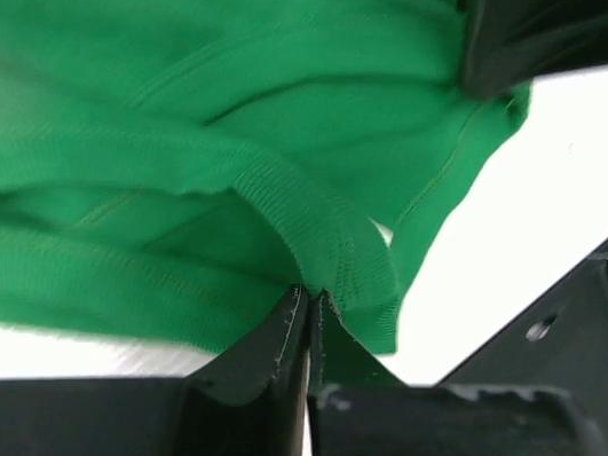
The point at (304, 315) appears at a camera distance of 11.5 centimeters.
The camera is separated from the point at (235, 332) by 17.6 centimeters.
Taking depth into account, the point at (560, 144) and the point at (235, 332) are 19.3 centimeters apart.
The distance from the camera to the point at (140, 330) comes out to 16.7 centimeters.
The real-world distance between the point at (140, 330) and the point at (111, 312) is approximately 1.2 centimeters.
The estimated depth of the point at (560, 144) from the camera is 23.4 centimeters.
